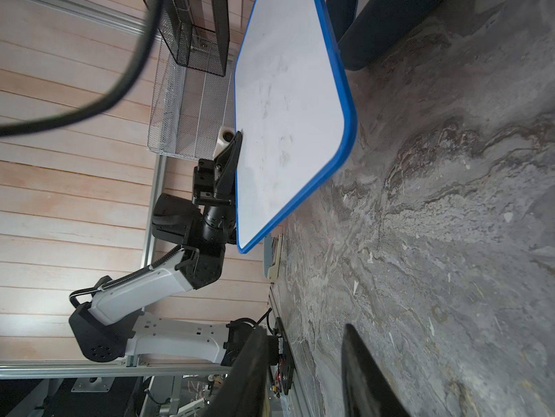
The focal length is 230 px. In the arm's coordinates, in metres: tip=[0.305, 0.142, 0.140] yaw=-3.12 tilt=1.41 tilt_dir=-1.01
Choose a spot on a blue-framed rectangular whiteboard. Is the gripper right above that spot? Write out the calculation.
Blue-framed rectangular whiteboard: at (289, 108)
Where the gripper would land: (534, 346)
Offset right in the picture ≈ -0.010 m
Offset up in the picture ≈ 0.141 m
Picture right, in the arm's axes = (cos(yaw), sin(yaw)) = (cos(-3.12), sin(-3.12)) = (-1.000, -0.022)
Picture up, in the arm's axes = (-sin(yaw), cos(yaw)) = (0.022, -1.000)
Move = offset right * picture right + offset up * picture up = -0.010 * (-1.000, -0.022) + 0.141 * (0.022, -1.000) = (0.013, -0.141) m
Goal = tip + move = (0.305, 0.142) + (0.013, -0.141) = (0.318, 0.001) m
Distance to move = sqrt(0.013^2 + (-0.141)^2) = 0.142 m
Lined up (within 0.02 m)? 0.142 >= 0.02, so no
